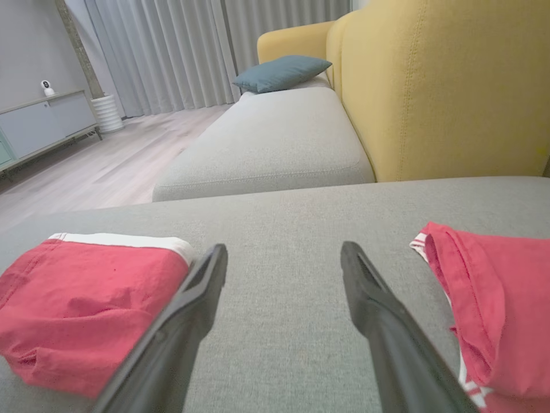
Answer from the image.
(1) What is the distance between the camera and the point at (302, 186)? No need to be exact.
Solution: 651 millimetres
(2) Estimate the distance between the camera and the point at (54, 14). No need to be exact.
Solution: 2943 millimetres
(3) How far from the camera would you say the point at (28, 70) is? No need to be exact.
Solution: 2629 millimetres
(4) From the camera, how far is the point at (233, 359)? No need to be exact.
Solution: 220 millimetres
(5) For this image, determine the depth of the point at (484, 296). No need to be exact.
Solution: 190 millimetres
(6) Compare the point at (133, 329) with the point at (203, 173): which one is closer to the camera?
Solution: the point at (133, 329)
